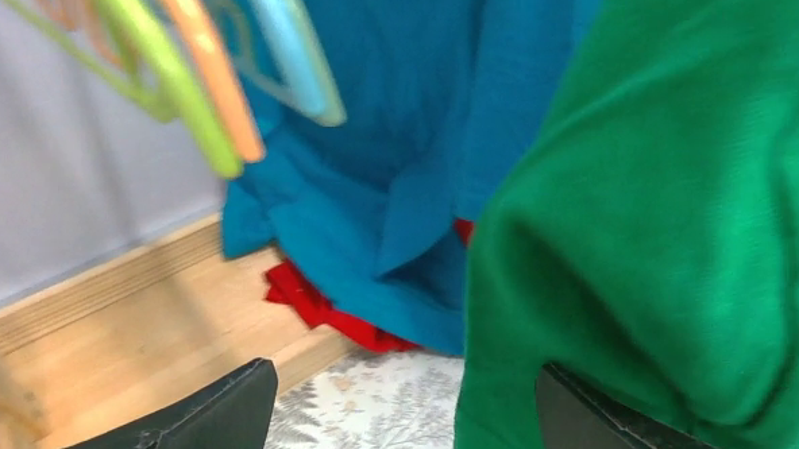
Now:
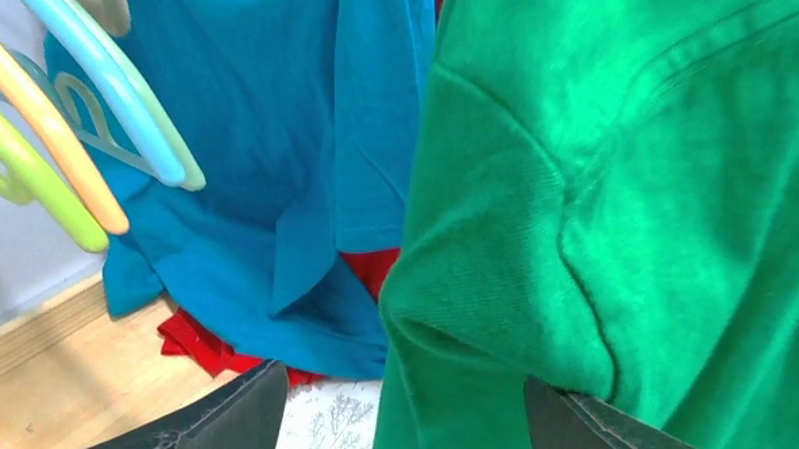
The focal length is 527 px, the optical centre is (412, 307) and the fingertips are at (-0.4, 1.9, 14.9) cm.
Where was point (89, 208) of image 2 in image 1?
[228, 131]
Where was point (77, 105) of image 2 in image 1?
[228, 27]
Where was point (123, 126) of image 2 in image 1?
[270, 48]
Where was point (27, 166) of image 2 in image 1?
[175, 82]
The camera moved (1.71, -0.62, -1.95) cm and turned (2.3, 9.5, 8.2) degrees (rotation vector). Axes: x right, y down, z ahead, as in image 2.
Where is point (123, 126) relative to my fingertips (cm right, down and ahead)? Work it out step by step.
In image 1: (270, 48)
Lens distortion: small
Corrected for the turn = (270, 48) rotated by (-2.3, -9.5, -8.2) degrees = (138, 88)
Parallax in y = 88 − 126 = -38 px
Pixels from centre = 88 − 307 = -219 px
Depth = (focal length × move down − pixels from centre × move ahead) ÷ parallax = (527 × (-0.62) − (-219) × (-1.95)) ÷ (-38) = (-326.74 − 427.05) ÷ (-38) = -753.79 ÷ (-38) = 19.8 cm
Right of the camera ≈ -11.0 cm
Down from the camera ≈ -6.9 cm
Offset = (right, down, depth) − fingertips = (-11.0, -6.9, 19.8) − (-0.4, 1.9, 14.9) = (-10.6, -8.8, 4.9) cm
Between the fingers? no
